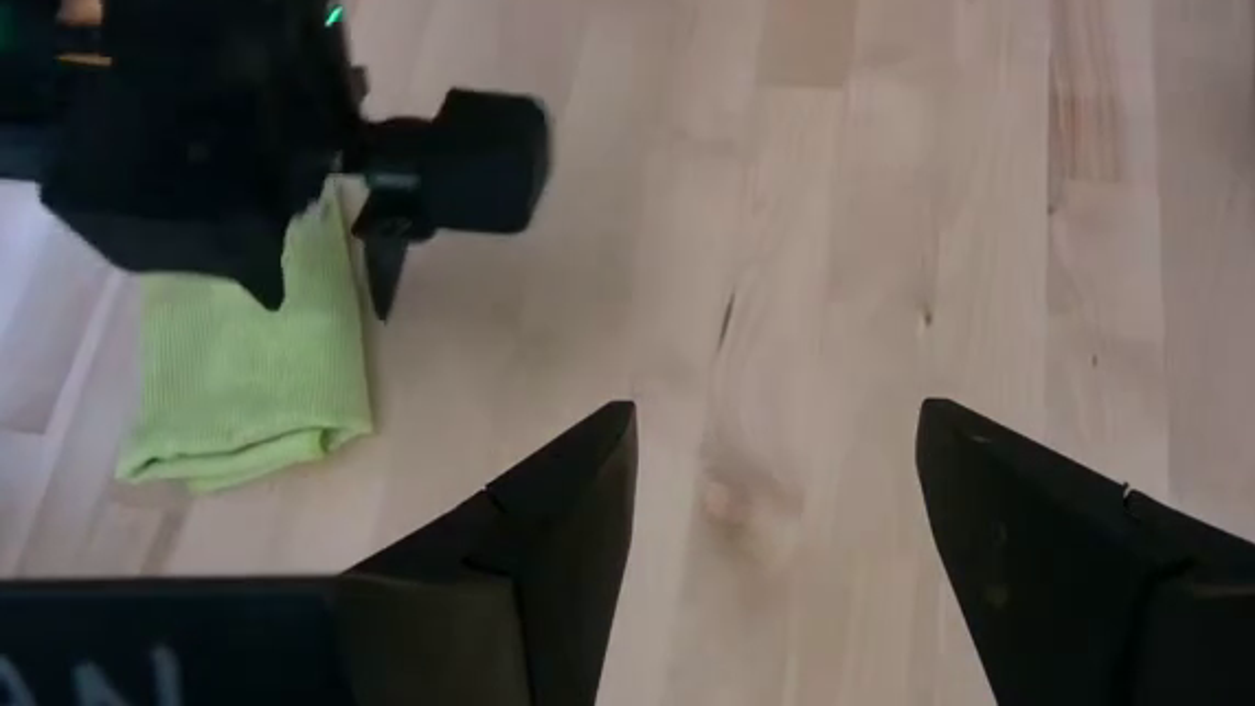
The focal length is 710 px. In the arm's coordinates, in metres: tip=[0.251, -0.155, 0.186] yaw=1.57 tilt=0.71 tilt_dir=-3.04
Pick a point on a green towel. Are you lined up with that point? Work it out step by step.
Green towel: at (255, 397)
Going straight down, the gripper lands at: (776, 528)
Error right in the image ~ -0.235 m
Error up in the image ~ 0.057 m
Image right, in the arm's axes = (cos(yaw), sin(yaw)) = (cos(1.57), sin(1.57)) = (0.001, 1.000)
Image up, in the arm's axes = (-sin(yaw), cos(yaw)) = (-1.000, 0.001)
Move = error right * image right + error up * image up = -0.235 * (0.001, 1.000) + 0.057 * (-1.000, 0.001) = (-0.057, -0.235) m
Target = tip + move = (0.251, -0.155) + (-0.057, -0.235) = (0.194, -0.390) m
Length of the move = sqrt((-0.057)**2 + (-0.235)**2) = 0.242 m
Lined up (within 0.02 m)? 0.242 >= 0.02, so no
